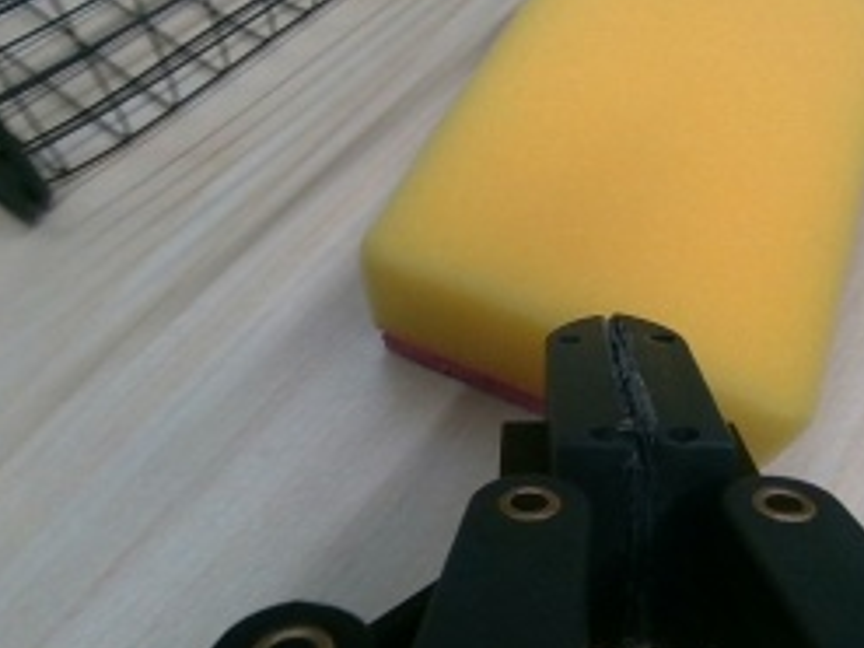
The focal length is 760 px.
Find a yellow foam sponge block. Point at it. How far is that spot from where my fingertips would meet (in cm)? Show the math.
Where the fingertips would meet: pixel (611, 373), depth ≈ 11.2 cm
Yellow foam sponge block: pixel (638, 180), depth ≈ 11.2 cm
Ahead = object depth - fingertip depth = 11.2 - 11.2 = 0.0 cm
Right of the fingertips ≈ 0.4 cm
Down from the fingertips ≈ -2.8 cm
Total distance = sqrt(ahead^2 + right^2 + down^2) = sqrt(0.0^2 + 0.4^2 + (-2.8)^2) = 2.8 cm
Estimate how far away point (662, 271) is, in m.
0.102
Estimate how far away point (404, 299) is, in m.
0.123
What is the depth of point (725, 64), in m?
0.140
